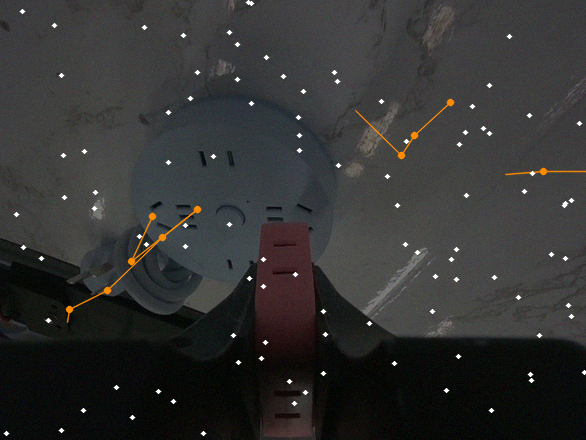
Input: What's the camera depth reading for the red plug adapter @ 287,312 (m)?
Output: 0.094m.
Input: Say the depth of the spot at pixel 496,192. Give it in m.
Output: 0.175m.
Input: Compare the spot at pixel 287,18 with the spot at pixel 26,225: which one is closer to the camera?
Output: The spot at pixel 287,18.
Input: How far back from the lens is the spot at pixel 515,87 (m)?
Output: 0.142m.
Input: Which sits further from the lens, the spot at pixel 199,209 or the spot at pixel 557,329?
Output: The spot at pixel 557,329.
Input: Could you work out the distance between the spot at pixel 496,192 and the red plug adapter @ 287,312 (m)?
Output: 0.136m.
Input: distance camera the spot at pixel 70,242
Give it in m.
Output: 0.270m.
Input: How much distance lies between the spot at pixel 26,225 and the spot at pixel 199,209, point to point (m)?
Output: 0.179m.
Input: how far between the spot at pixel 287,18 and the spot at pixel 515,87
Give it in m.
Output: 0.095m.
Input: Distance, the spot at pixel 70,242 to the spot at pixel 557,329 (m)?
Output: 0.349m.
